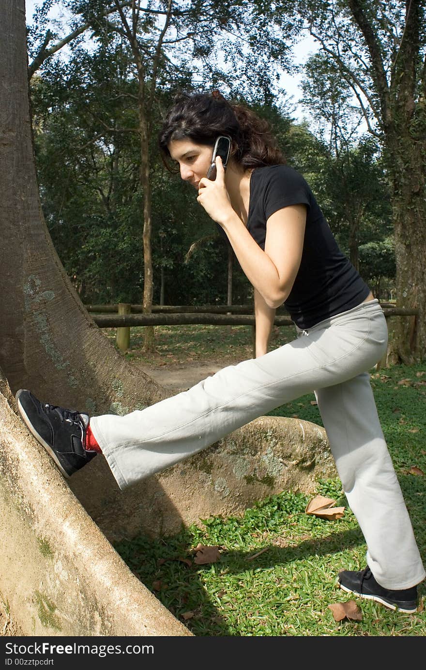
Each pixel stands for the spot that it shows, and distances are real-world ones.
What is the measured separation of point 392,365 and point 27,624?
24.6ft

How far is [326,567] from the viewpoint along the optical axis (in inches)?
99.4

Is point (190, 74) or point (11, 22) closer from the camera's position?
point (11, 22)

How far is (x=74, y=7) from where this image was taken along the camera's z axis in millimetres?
10516

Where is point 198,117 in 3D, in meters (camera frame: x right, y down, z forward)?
(-0.05, -0.80, 2.07)

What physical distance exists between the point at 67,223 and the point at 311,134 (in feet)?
33.6

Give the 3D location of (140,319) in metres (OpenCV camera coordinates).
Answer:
(-1.01, -0.22, 7.84)

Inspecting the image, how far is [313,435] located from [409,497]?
66 centimetres

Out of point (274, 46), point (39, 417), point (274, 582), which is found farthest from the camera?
point (274, 46)

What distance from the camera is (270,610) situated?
220cm

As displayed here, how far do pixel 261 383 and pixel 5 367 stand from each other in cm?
128

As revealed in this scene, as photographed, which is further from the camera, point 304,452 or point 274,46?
point 274,46

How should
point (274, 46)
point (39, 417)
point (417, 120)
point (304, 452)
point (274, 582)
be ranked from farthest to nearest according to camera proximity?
point (274, 46) > point (417, 120) > point (304, 452) > point (274, 582) > point (39, 417)

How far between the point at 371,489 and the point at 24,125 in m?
2.28

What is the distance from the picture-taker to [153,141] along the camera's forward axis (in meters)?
12.7

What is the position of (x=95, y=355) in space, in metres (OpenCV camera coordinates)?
(-0.59, 0.10, 2.84)

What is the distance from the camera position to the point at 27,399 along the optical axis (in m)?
2.05

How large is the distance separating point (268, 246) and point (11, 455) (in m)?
1.11

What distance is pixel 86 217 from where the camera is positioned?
20.8m

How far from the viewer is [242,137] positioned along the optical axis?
2.16 m

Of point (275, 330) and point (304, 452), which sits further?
point (275, 330)

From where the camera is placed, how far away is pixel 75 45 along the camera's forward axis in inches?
426

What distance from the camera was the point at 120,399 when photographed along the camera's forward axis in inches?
113
